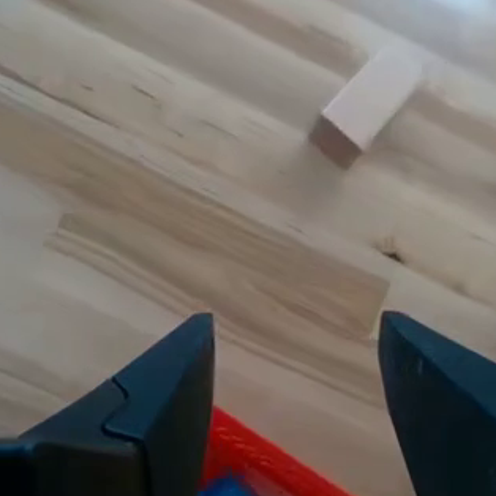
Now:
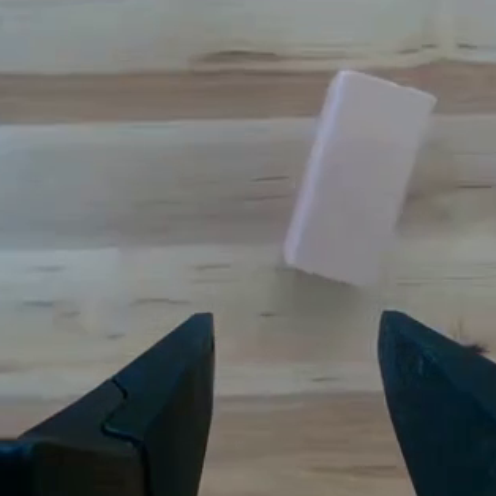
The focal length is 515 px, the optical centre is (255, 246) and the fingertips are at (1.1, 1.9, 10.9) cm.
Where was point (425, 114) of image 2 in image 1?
[418, 76]
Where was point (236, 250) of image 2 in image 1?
[279, 123]
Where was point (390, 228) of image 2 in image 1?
[373, 136]
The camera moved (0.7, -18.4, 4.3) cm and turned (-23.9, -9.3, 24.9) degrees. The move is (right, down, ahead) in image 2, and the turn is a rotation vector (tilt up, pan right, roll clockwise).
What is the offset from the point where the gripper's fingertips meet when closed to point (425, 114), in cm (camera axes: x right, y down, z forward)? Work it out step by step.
Match in image 1: (418, 76)
Lens distortion: small
Without the rotation = (418, 76) rotated by (23.9, 9.3, -24.9) degrees = (402, -346)
Disparity in y = -346 - 114 = -460 px
Pixels from centre = -346 - 246 = -592 px
Depth = (focal length * move down - pixels from centre * move ahead) / disparity = (515 * (-18.4) - (-592) * 4.3) / (-460) = (-9476 - (-2545.6)) / (-460) = -6930.4 / (-460) = 15.1 cm
Right of the camera = (x - centre x) * depth / focal length = (425 - 255) * 15.1 / 515 = 5.0 cm
Down from the camera = (y - centre y) * depth / focal length = (114 - 246) * 15.1 / 515 = -3.9 cm
From the fingertips = (right, down, depth) - fingertips = (5.0, -3.9, 15.1) - (1.1, 1.9, 10.9) = (3.9, -5.8, 4.2) cm
Between the fingers? no
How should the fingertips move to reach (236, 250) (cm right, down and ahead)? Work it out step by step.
Match in image 1: (279, 123)
Lens distortion: small
Without the rotation = (279, 123) rotated by (23.9, 9.3, -24.9) degrees = (256, -162)
Disparity in y = -162 - 250 = -412 px
Pixels from centre = -162 - 246 = -408 px
Depth = (focal length * move down - pixels from centre * move ahead) / disparity = (515 * (-18.4) - (-408) * 4.3) / (-412) = (-9476 - (-1754.4)) / (-412) = -7721.6 / (-412) = 18.7 cm
Right of the camera = (x - centre x) * depth / focal length = (236 - 255) * 18.7 / 515 = -0.7 cm
Down from the camera = (y - centre y) * depth / focal length = (250 - 246) * 18.7 / 515 = 0.1 cm
From the fingertips = (right, down, depth) - fingertips = (-0.7, 0.1, 18.7) - (1.1, 1.9, 10.9) = (-1.8, -1.8, 7.8) cm
Between the fingers? no
